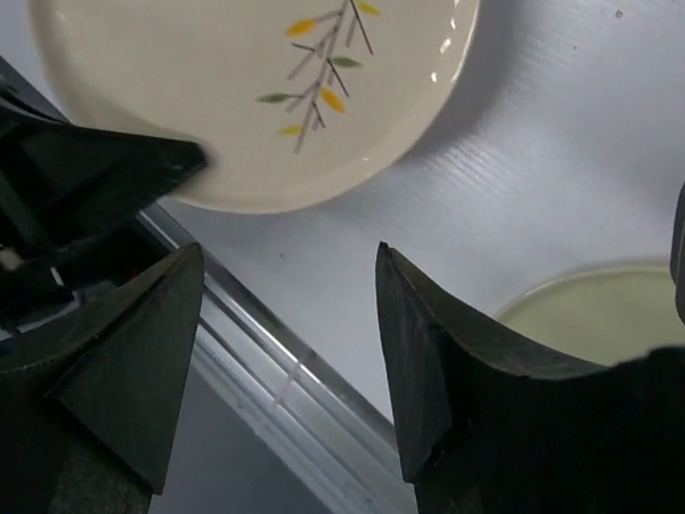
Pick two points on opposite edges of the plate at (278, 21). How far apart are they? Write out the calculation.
True span ≈ 21.0 cm
Edges: (36, 43), (468, 43)
Span in the image = 468 − 36 = 432 px
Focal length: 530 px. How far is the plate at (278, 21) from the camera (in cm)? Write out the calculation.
Depth = focal length × true span / span in the image = 530 × 21.0 / 432 = 25.8 cm
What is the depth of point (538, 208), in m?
0.28
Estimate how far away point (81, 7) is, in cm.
25.9
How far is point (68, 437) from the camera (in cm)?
6.7
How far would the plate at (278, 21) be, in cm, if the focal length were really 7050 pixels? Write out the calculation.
Depth = focal length × true span / span in the image = 7050 × 21.0 / 432 = 342.7 cm
